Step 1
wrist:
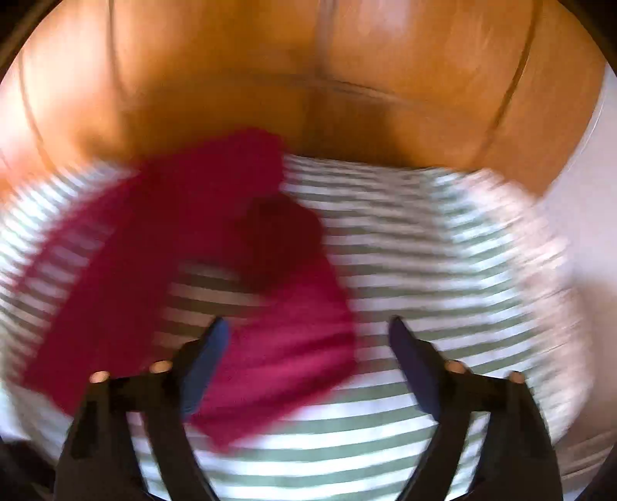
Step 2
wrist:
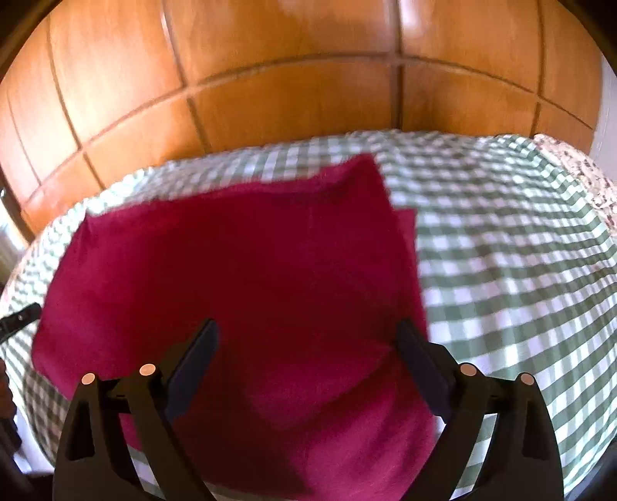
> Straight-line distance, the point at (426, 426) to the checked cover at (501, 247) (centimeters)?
18.2 centimeters
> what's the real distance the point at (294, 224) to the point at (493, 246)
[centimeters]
18.8 centimeters
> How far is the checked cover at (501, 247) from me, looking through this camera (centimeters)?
17.3 centimeters
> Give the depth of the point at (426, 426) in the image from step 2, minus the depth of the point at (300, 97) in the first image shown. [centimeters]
-25.3 centimeters
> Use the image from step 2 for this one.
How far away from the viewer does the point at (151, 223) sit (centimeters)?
21.5 centimeters
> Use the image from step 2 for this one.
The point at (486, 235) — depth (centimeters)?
18.5 centimeters
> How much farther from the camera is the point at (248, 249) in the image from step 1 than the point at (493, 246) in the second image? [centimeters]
10.1 centimeters
